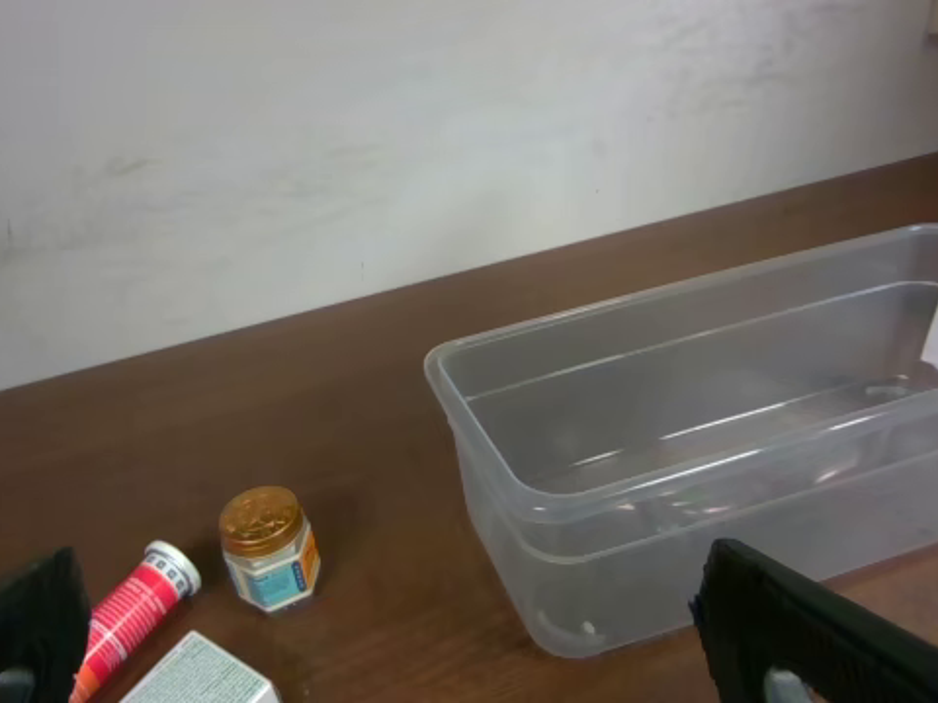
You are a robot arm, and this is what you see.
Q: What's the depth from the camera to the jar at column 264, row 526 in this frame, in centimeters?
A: 29.5
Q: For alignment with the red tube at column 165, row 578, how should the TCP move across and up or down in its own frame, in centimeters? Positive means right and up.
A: -11.4, -16.2
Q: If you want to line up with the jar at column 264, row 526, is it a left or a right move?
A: left
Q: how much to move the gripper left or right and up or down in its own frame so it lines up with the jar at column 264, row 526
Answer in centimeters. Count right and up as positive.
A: -6.2, -13.0
